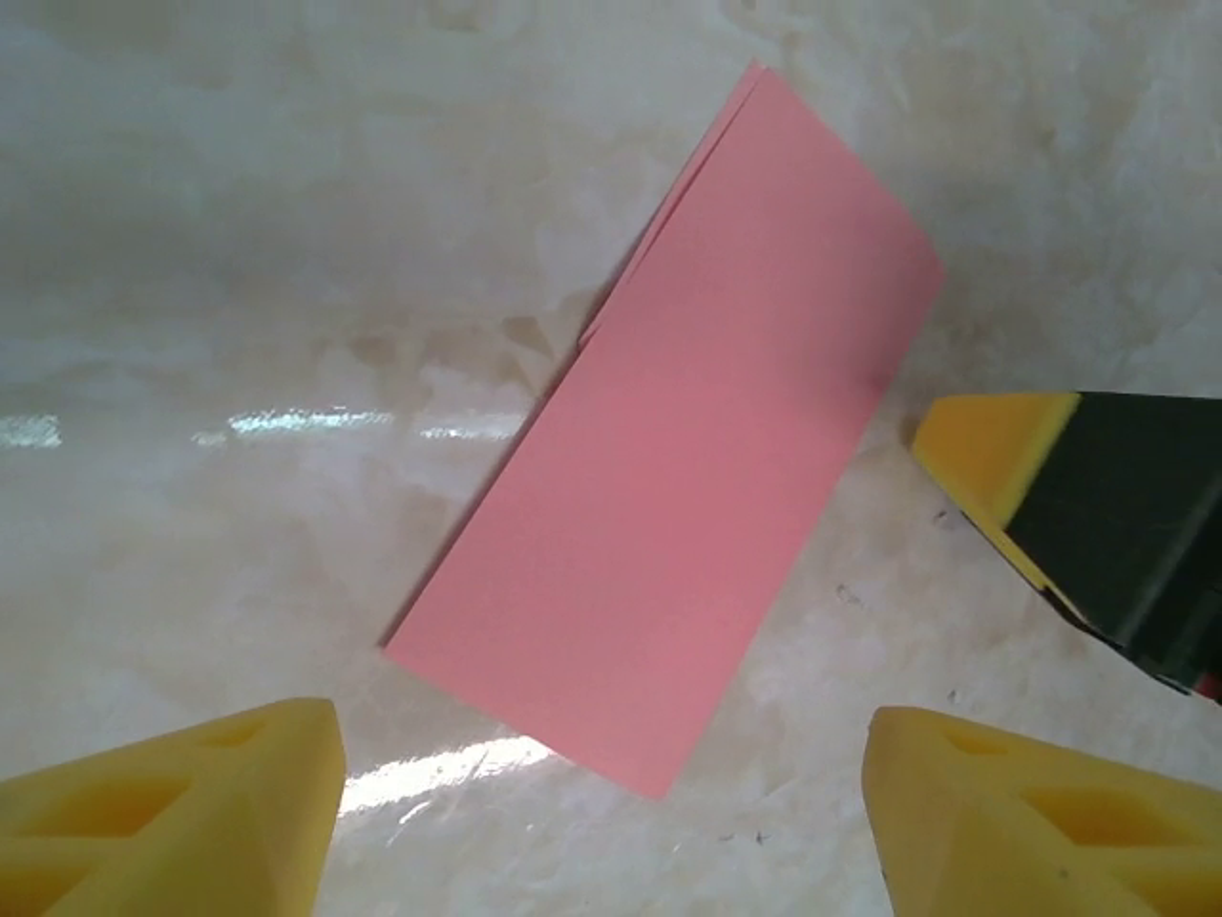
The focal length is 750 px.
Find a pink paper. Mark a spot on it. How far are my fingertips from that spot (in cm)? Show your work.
Where the fingertips would meet: pixel (605, 739), depth ≈ 9.4 cm
Pink paper: pixel (596, 602), depth ≈ 20.0 cm
Forward = object depth − fingertip depth = 20.0 − 9.4 = 10.6 cm
Right of the fingertips ≈ -0.1 cm
Down from the fingertips ≈ 0.2 cm
Total distance = √(forward² + right² + down²) = √(10.6² + (-0.1)² + 0.2²) = 10.6 cm
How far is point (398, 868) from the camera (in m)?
0.179
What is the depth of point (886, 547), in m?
0.258
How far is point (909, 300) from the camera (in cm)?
25.1
